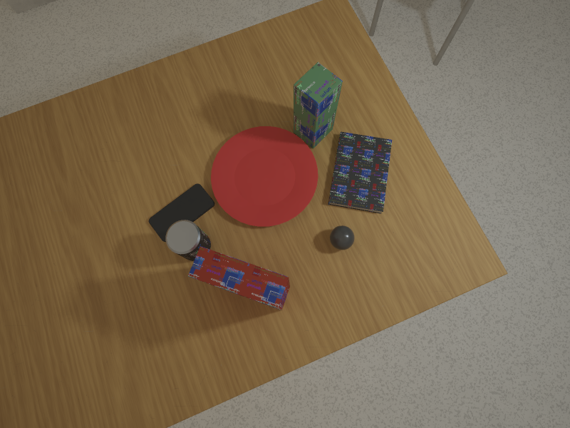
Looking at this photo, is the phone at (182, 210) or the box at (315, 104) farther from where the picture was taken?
The phone is further away.

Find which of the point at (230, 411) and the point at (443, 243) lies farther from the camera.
Farther: the point at (230, 411)

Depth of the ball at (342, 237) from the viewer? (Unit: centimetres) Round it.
82 cm or so.

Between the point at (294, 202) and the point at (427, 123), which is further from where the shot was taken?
It's the point at (427, 123).

